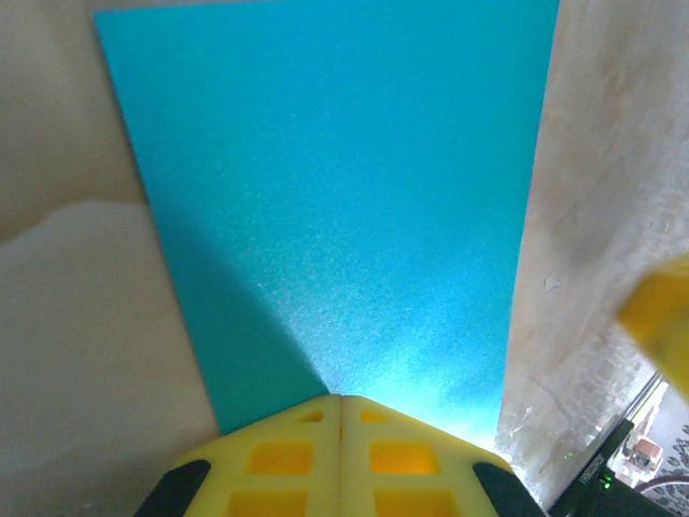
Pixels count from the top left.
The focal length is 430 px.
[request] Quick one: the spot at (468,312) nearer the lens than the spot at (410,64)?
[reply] no
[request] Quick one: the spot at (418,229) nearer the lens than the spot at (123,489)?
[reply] no
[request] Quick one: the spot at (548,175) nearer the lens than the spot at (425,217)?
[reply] no
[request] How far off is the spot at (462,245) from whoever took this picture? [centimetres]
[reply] about 10.7 cm
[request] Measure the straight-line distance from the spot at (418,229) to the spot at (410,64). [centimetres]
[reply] about 3.4 cm
